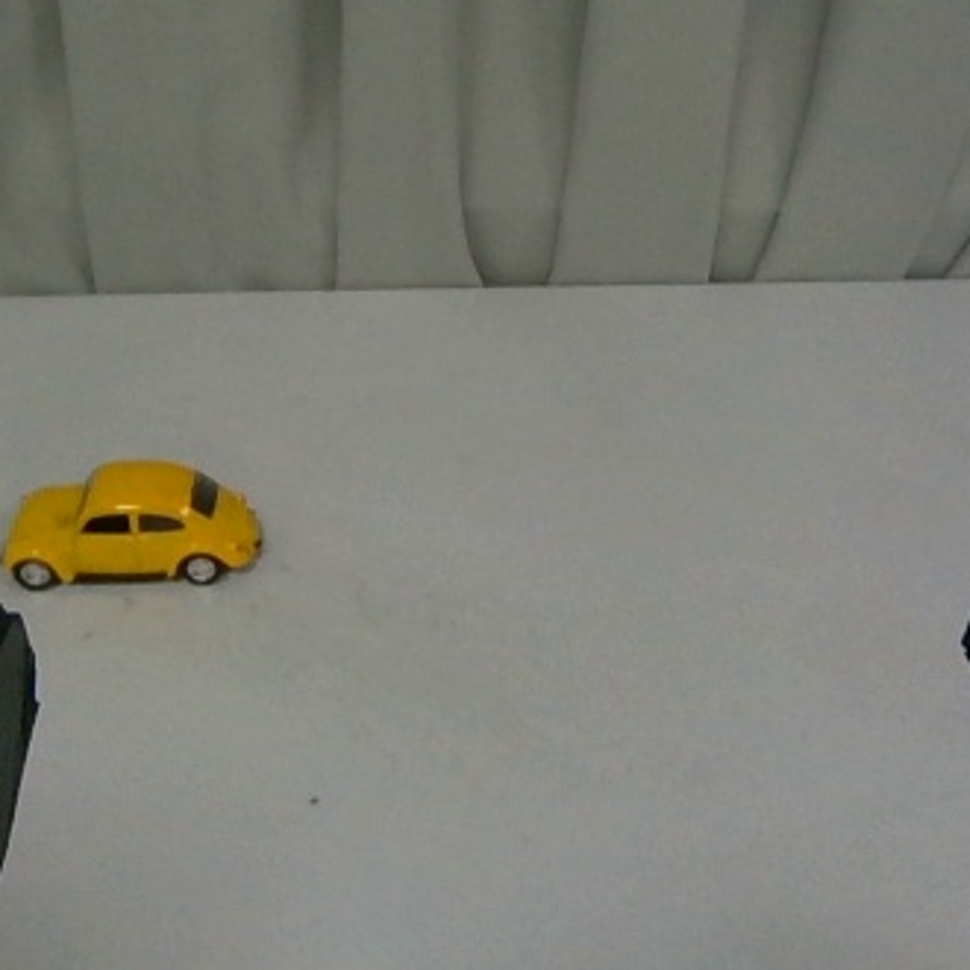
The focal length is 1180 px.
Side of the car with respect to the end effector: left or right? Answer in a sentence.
With the gripper as reference, the car sits to the left.
